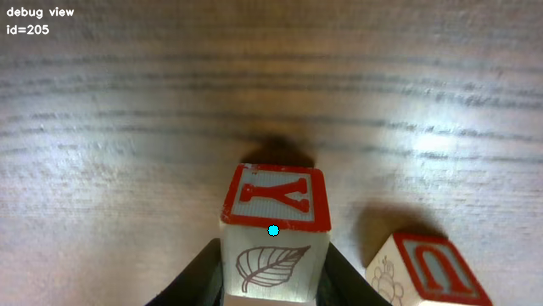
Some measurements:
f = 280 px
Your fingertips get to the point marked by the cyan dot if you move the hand 0.1 cm to the right, 2.3 cm up and 1.5 cm back.
